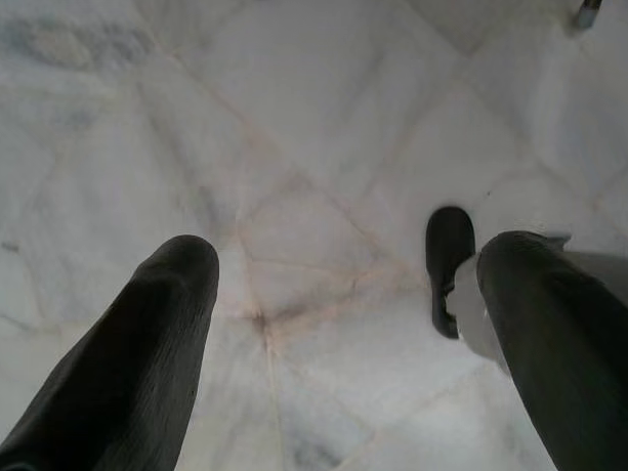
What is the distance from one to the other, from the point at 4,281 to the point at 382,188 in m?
0.640

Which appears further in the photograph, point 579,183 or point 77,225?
point 77,225

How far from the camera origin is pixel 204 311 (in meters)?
0.089

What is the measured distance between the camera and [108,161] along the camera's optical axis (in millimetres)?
659

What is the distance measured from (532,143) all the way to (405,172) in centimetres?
18.2

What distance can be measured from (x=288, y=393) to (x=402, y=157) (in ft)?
1.301

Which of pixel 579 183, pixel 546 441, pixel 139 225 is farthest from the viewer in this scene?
pixel 139 225

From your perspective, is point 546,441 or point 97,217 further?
point 97,217

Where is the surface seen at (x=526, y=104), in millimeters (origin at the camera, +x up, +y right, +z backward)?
(185, 300, -579)

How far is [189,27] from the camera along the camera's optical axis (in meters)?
0.635

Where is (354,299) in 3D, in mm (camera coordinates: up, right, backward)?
(-95, 61, -620)

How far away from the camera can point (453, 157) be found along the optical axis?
594 millimetres

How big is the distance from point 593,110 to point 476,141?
0.165m

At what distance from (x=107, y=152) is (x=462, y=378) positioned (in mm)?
646

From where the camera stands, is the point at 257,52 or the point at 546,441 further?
the point at 257,52

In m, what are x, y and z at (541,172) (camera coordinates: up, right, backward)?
(0.090, 0.323, -0.582)

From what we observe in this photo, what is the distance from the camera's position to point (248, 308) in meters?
0.642

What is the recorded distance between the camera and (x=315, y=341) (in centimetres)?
63.1

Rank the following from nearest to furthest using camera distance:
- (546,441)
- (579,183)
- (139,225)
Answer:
(546,441)
(579,183)
(139,225)

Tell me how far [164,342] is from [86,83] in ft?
2.372

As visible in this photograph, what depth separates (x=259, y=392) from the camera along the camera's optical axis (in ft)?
2.118

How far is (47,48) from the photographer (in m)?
0.672

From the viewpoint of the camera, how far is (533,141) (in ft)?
1.906
